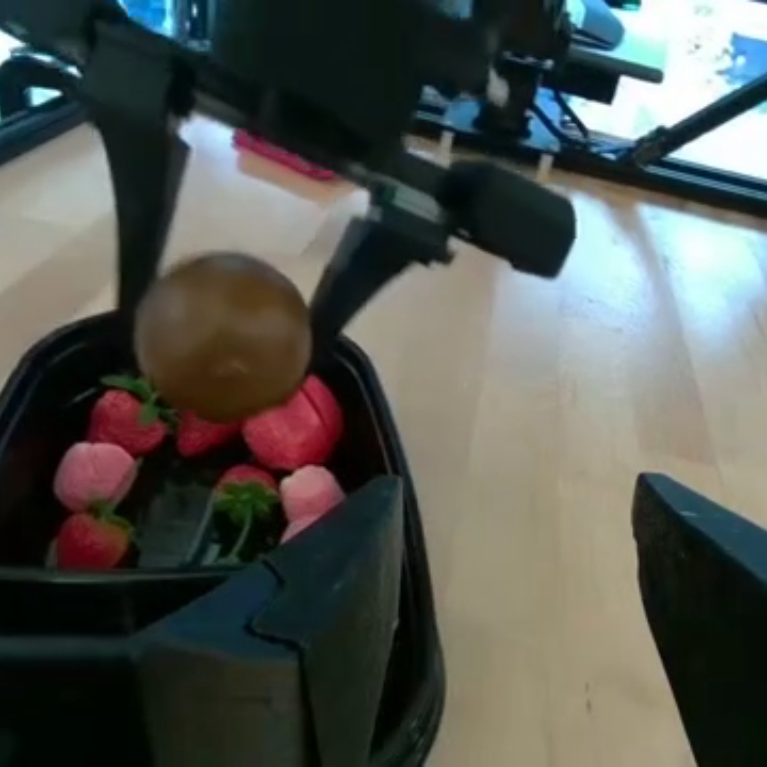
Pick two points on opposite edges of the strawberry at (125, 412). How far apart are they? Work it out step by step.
Real size ≈ 3.2 cm
Edge pixels: (94, 402), (167, 427)
Size in the image = √((167 − 94)² + (427 − 402)²) = 77 px
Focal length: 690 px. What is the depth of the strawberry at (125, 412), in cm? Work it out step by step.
Distance = focal length × real size ÷ size in the image = 690 × 3.2 ÷ 77 = 28.7 cm
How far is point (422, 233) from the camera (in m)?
0.231
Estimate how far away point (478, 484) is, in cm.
35.1
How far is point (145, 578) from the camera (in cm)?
21.8
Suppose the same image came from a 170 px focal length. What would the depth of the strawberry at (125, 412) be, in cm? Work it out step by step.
Distance = focal length × real size ÷ size in the image = 170 × 3.2 ÷ 77 = 7.1 cm
